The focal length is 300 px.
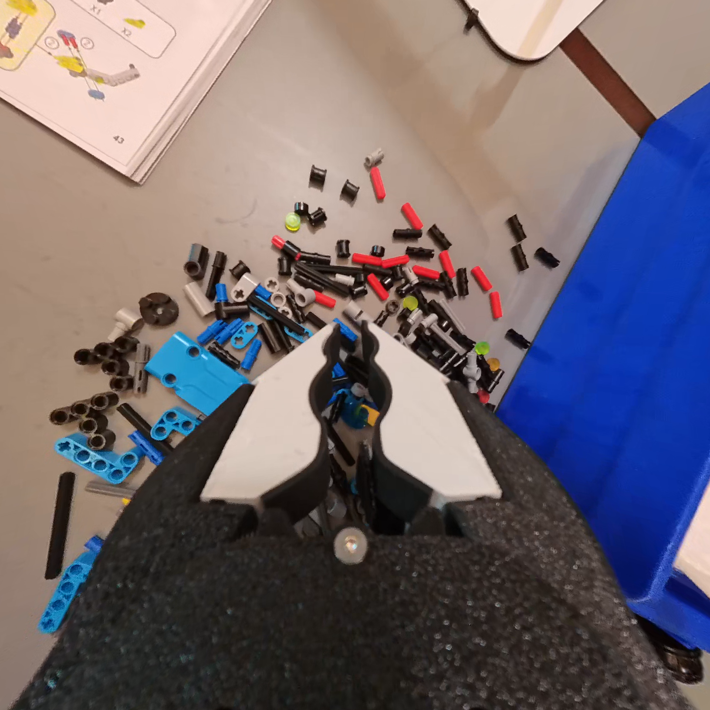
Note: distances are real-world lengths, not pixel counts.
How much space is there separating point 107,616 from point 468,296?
0.612ft

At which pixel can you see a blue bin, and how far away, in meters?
(622, 345), 0.127 meters

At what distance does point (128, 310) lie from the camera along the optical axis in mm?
138

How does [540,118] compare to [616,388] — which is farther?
[540,118]

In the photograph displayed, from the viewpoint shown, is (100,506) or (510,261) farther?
(510,261)

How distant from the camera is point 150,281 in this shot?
0.143 metres

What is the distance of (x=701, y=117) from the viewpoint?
0.162 metres

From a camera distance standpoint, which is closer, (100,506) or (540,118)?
(100,506)

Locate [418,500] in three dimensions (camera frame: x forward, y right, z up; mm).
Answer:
(67, 14, -33)

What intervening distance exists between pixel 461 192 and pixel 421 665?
0.202m

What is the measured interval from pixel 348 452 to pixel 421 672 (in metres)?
0.123

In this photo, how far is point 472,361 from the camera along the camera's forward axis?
0.562 feet

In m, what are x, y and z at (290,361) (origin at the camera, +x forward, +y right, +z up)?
(0.105, -0.023, -0.002)

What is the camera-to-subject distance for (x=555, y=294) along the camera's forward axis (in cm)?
19.3

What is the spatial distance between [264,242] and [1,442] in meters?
0.147

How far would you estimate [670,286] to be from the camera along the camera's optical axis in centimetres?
12.2

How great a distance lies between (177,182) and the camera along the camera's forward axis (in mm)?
145

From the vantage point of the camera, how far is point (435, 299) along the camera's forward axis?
17.5cm
